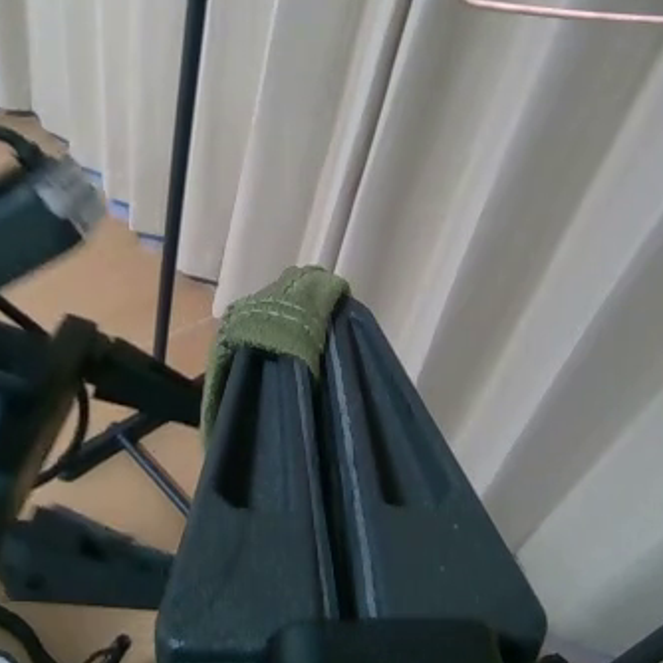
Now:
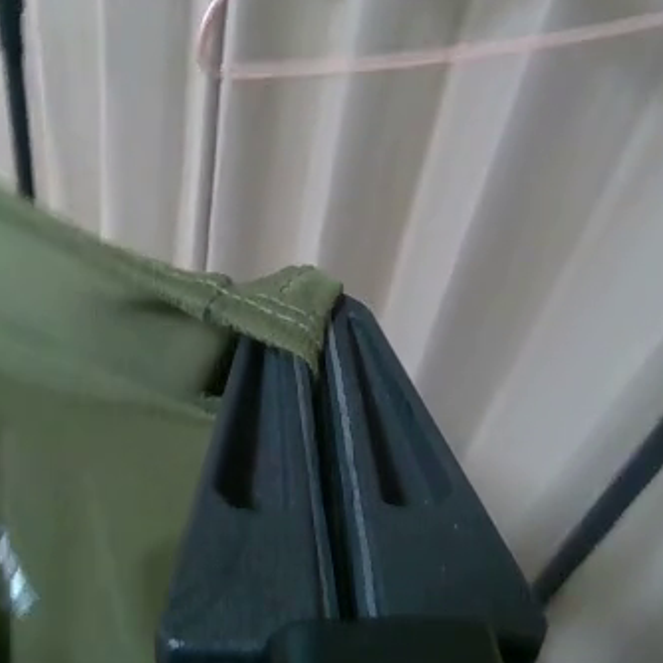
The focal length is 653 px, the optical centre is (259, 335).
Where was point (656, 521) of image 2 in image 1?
out of view
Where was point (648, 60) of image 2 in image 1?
out of view
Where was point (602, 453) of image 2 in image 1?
out of view
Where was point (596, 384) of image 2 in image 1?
out of view
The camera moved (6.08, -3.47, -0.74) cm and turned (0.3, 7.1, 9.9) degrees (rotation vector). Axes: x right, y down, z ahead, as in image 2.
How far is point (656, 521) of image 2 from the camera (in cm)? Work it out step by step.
In image 1: out of view, so can't triangulate
Estimated depth ≈ 89.7 cm
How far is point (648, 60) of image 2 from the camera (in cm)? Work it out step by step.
In image 1: out of view, so can't triangulate
Estimated depth ≈ 56.6 cm
